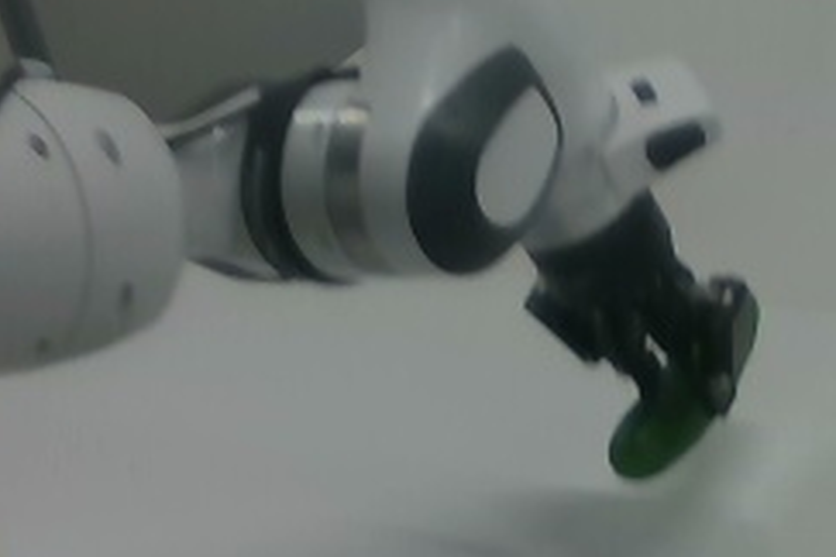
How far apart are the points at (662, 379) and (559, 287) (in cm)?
13.8
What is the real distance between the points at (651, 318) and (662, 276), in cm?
3.3
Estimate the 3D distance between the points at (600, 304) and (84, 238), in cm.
40.6
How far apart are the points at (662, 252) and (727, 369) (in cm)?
8.5
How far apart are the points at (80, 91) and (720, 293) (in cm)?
43.4
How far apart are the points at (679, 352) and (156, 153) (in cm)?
42.9
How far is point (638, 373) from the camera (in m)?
1.203
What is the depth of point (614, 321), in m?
1.155
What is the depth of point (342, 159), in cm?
94.5
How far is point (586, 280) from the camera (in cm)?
109.2
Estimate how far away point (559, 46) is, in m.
1.005
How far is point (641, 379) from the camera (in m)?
1.205
